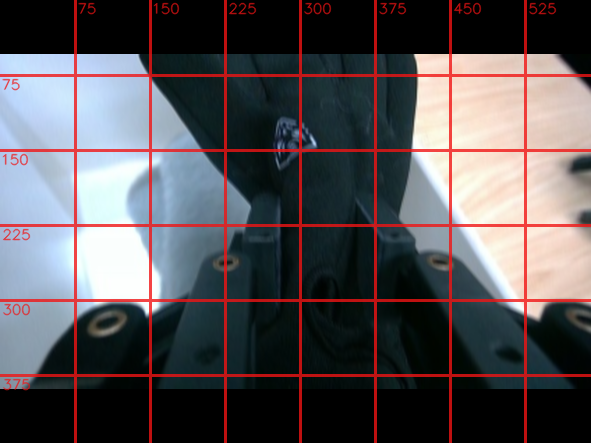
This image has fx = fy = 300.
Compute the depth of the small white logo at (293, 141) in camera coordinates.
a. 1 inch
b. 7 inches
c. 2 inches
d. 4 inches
d. 4 inches
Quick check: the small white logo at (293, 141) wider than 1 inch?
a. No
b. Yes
a. No
